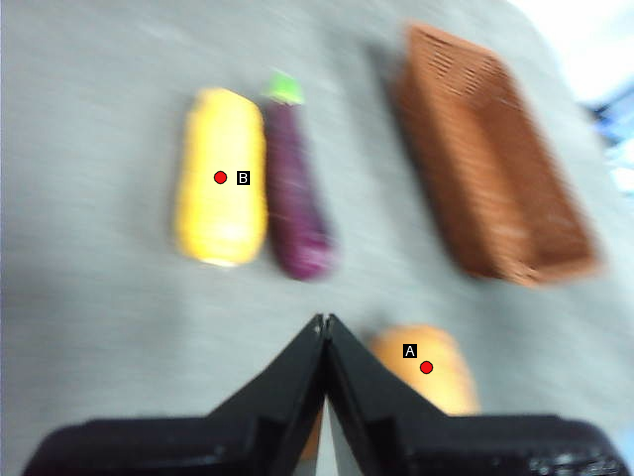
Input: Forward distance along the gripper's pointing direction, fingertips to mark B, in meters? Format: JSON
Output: {"estimate_m": 0.14}
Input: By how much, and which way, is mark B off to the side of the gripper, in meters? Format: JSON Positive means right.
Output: {"right_m": -0.06}
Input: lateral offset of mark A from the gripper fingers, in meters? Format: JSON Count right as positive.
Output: {"right_m": 0.06}
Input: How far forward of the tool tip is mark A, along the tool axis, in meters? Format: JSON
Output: {"estimate_m": 0.11}
